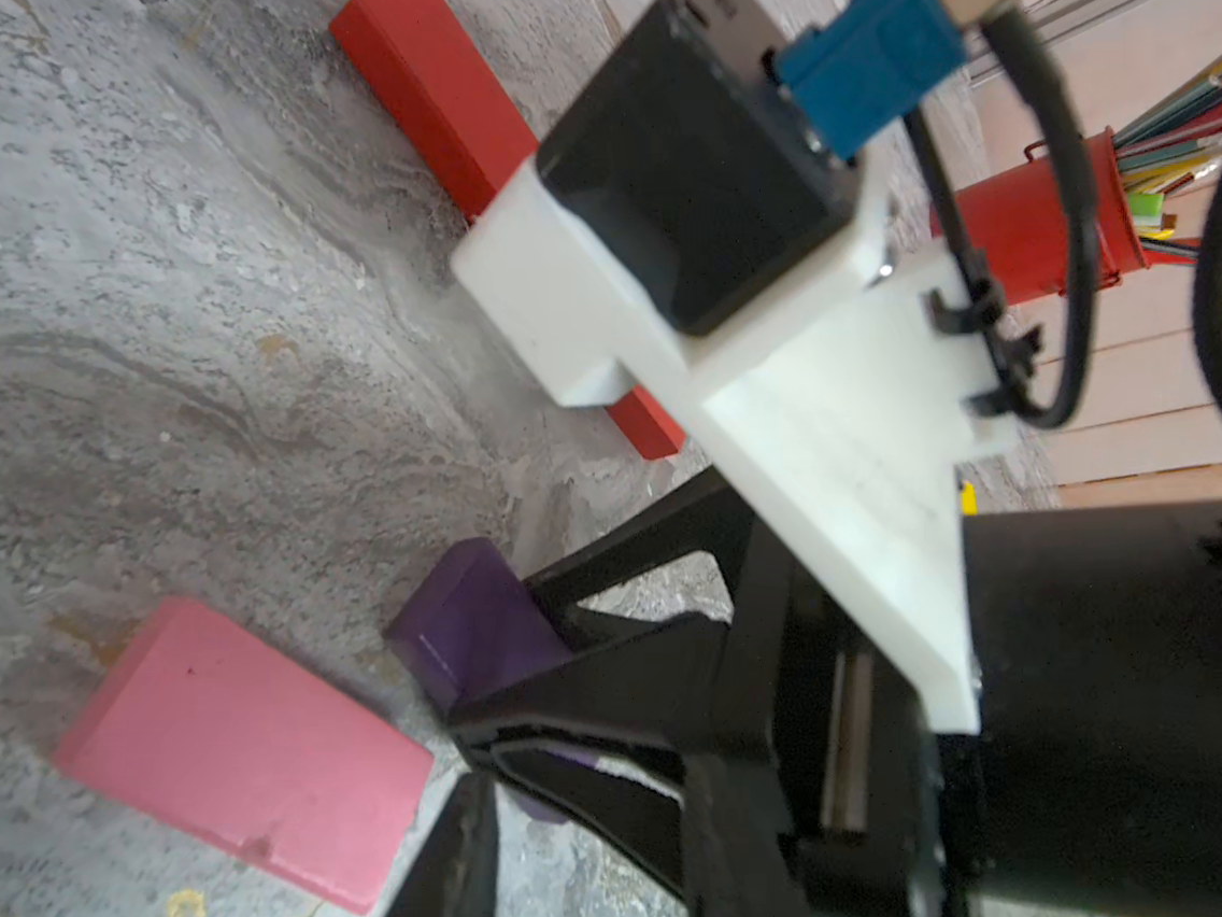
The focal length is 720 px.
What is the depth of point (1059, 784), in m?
0.102
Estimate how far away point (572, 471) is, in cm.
21.4
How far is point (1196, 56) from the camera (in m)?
0.681
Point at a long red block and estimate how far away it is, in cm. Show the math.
Pixel: (213, 736)
Edge pixels: (108, 676), (409, 827)
Size in pixels = sqrt((409 - 108)^2 + (827 - 676)^2) = 337 px
True size: about 6.1 cm
Depth = focal length * true size / size in pixels = 720 * 6.1 / 337 = 13.0 cm
